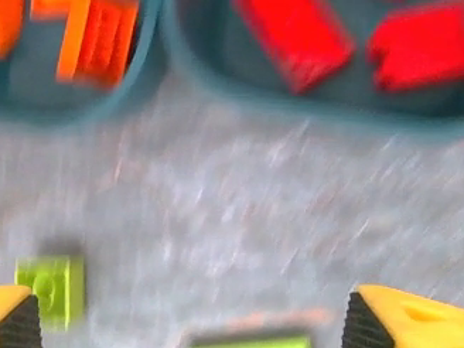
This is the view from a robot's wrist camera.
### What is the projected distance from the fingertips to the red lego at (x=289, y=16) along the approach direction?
~8.1 inches

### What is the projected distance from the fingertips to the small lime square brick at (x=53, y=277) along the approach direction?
~6.1 inches

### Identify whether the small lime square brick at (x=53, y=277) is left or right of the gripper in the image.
left

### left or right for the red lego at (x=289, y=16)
right

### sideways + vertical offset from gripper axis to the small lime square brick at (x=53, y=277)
left: 2.9 inches, then down: 5.5 inches

